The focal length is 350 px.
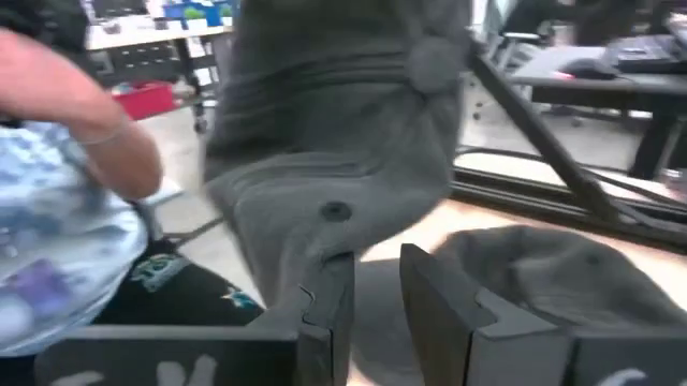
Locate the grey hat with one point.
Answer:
(344,182)

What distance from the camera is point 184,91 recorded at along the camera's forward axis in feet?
10.065

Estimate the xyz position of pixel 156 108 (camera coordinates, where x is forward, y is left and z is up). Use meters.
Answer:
(2.667, 1.451, 0.659)

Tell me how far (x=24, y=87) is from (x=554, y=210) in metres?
0.641

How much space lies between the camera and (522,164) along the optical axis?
54.7 cm

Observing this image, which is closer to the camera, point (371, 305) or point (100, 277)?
point (371, 305)

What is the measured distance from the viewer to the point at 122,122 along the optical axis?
1.582ft

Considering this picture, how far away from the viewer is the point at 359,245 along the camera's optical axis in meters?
0.111

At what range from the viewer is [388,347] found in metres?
0.269

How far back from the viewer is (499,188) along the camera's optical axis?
0.484 metres

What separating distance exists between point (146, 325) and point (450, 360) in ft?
2.400

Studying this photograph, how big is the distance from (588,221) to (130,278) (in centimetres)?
77.4

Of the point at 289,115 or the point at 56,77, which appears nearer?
the point at 289,115

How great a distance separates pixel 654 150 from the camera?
0.925 m

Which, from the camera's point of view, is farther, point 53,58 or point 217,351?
point 53,58

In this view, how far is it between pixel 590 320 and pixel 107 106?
0.575 metres

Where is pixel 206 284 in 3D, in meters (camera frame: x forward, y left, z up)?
(0.734, 0.291, -0.191)

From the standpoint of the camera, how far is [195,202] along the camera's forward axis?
223.3 centimetres
